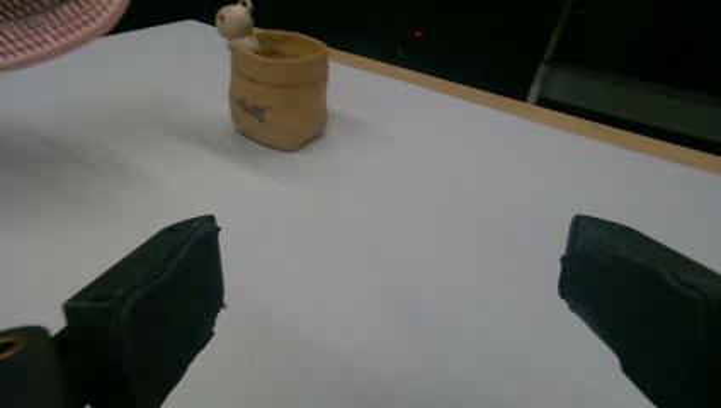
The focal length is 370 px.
Can the hand, opened 3 cm, get around the tan pot?
Options: No | Yes
Answer:
No
